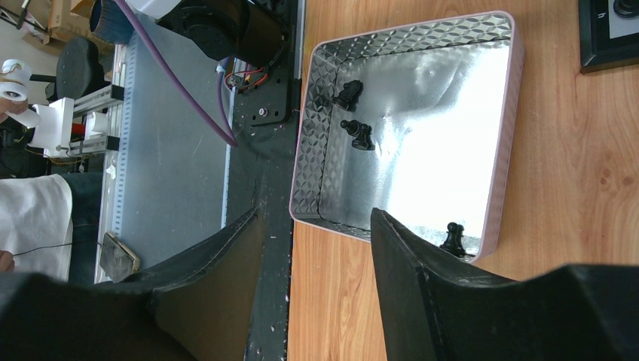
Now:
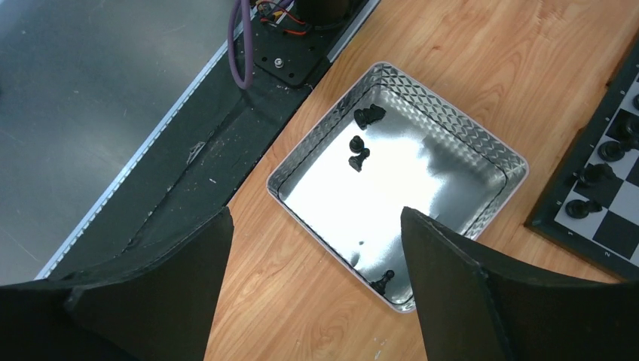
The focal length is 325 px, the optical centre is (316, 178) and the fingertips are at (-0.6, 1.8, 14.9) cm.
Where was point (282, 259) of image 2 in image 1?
[356, 271]
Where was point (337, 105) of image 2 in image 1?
[310, 108]
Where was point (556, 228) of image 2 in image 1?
[622, 44]
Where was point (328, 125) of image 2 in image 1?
[319, 130]
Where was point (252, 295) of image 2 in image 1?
[351, 320]
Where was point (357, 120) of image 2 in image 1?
[342, 107]
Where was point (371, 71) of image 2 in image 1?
[318, 60]
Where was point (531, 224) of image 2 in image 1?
[586, 67]
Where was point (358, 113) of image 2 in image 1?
[336, 101]
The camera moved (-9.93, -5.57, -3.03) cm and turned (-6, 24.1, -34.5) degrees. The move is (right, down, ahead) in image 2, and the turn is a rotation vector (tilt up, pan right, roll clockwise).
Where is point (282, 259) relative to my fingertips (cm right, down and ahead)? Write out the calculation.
Match in image 1: (356, 271)
Lens distortion: small
Without the rotation = (356, 271) rotated by (6, -24.1, 34.5) degrees = (171, 207)
Shift in x = 171 - 282 = -111 px
Pixels from centre = 171 - 316 = -145 px
Depth = (focal length · move right - pixels from centre · move ahead) / shift = (325 · (-9.93) - (-145) · (-3.03)) / (-111) = (-3227.25 - 439.35) / (-111) = -3666.6 / (-111) = 33.0 cm
Right of the camera = (x - centre x) · depth / focal length = (282 - 316) · 33.0 / 325 = -3.5 cm
Down from the camera = (y - centre y) · depth / focal length = (259 - 178) · 33.0 / 325 = 8.2 cm
Offset = (right, down, depth) - fingertips = (-3.5, 8.2, 33.0) - (-0.6, 1.8, 14.9) = (-2.9, 6.4, 18.1) cm
Between the fingers? no
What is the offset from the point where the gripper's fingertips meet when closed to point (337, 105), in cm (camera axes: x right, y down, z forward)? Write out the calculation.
Match in image 1: (310, 108)
Lens distortion: small
Without the rotation = (310, 108) rotated by (6, -24.1, 34.5) degrees = (229, 34)
Shift in x = 229 - 337 = -108 px
Pixels from centre = 229 - 316 = -87 px
Depth = (focal length · move right - pixels from centre · move ahead) / shift = (325 · (-9.93) - (-87) · (-3.03)) / (-108) = (-3227.25 - 263.61) / (-108) = -3490.86 / (-108) = 32.3 cm
Right of the camera = (x - centre x) · depth / focal length = (337 - 316) · 32.3 / 325 = 2.1 cm
Down from the camera = (y - centre y) · depth / focal length = (105 - 178) · 32.3 / 325 = -7.3 cm
Offset = (right, down, depth) - fingertips = (2.1, -7.3, 32.3) - (-0.6, 1.8, 14.9) = (2.7, -9.1, 17.4) cm
Between the fingers? no
